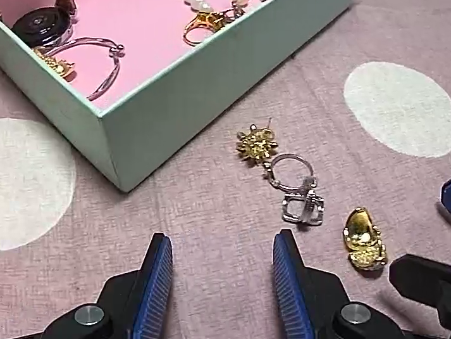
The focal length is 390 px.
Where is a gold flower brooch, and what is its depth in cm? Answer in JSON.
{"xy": [254, 143], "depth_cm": 16.9}
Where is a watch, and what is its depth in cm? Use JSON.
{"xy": [40, 20], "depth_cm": 21.0}
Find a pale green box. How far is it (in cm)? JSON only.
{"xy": [224, 90], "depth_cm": 17.2}
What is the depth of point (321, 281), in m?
0.10
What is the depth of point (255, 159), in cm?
16.8
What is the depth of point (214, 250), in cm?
14.2
